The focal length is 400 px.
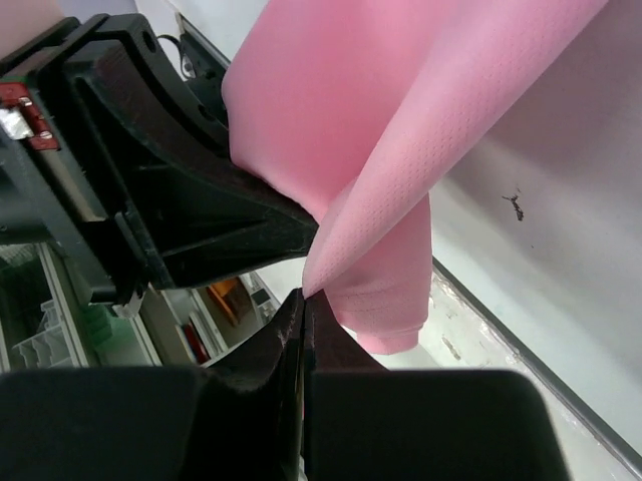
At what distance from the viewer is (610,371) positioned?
168 mm

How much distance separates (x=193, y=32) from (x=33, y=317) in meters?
2.47

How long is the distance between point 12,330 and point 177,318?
0.93 meters

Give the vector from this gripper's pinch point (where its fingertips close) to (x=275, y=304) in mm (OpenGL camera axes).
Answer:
(-89, -101, -639)

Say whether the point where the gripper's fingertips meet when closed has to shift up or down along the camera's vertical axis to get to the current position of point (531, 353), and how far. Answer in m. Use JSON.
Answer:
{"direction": "down", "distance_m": 0.038}

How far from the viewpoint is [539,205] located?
160 millimetres

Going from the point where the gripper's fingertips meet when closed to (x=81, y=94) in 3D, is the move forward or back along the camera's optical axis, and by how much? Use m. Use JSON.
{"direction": "back", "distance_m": 0.032}

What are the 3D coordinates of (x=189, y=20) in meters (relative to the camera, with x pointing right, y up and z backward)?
(-0.143, 0.239, -0.420)

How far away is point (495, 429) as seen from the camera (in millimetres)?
31

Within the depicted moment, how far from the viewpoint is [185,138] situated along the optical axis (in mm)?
146

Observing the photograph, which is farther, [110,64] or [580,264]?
[580,264]

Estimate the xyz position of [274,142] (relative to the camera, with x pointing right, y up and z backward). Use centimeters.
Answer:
(-1.9, 4.0, -15.8)

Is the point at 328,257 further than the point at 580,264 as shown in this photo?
No

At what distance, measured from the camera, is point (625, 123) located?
119 millimetres

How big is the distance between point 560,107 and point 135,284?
0.569ft

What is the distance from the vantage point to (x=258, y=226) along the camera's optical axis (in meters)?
0.17

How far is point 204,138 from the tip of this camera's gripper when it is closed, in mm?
76

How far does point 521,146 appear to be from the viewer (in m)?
0.15

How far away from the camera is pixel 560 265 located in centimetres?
16.4

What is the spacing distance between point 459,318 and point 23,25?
0.24 metres

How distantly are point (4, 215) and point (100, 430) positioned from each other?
0.15m

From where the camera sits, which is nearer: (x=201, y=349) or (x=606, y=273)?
(x=606, y=273)

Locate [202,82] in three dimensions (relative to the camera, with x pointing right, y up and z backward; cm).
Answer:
(-12.3, 16.4, -40.0)

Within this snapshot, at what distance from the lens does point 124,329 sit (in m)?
2.16

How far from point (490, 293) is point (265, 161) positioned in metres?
0.14

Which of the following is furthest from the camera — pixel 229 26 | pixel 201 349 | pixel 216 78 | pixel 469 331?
pixel 201 349

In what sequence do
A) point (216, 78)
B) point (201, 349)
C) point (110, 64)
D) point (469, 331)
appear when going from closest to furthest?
point (110, 64) < point (469, 331) < point (216, 78) < point (201, 349)
